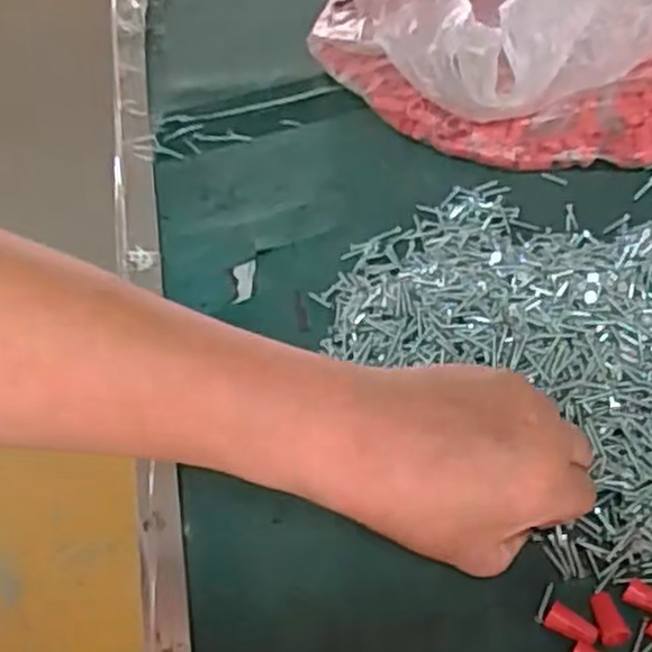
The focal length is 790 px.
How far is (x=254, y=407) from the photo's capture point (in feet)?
0.969

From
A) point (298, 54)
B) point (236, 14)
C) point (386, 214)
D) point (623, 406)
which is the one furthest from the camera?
point (236, 14)

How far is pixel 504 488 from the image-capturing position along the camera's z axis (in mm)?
296

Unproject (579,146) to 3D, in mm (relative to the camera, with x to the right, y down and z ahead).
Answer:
(165, -113, 531)

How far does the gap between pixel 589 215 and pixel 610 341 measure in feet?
0.463

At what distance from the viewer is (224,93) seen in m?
0.666

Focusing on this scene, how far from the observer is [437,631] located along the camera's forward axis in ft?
1.061

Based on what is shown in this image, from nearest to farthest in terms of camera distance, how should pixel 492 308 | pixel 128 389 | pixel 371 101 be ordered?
pixel 128 389
pixel 492 308
pixel 371 101

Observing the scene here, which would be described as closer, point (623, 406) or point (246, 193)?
point (623, 406)

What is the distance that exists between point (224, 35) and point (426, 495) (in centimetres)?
55.1

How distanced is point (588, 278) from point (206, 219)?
25.8 cm

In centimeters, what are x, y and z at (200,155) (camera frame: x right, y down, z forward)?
(-8.6, -11.4, 61.4)

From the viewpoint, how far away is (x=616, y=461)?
0.359 metres

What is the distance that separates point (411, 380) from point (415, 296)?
4.83 inches

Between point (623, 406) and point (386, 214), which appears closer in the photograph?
point (623, 406)

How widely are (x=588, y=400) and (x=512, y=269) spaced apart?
0.306 feet

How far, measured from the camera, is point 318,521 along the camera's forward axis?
376 millimetres

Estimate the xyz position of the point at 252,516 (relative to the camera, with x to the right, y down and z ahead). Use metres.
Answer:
(-0.036, 0.093, 0.380)

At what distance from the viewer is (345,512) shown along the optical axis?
0.988ft

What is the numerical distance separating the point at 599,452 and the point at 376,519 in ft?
0.419

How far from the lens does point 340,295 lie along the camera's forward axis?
481 mm

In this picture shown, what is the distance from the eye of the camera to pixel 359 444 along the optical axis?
0.292 m

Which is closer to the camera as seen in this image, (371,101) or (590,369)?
(590,369)
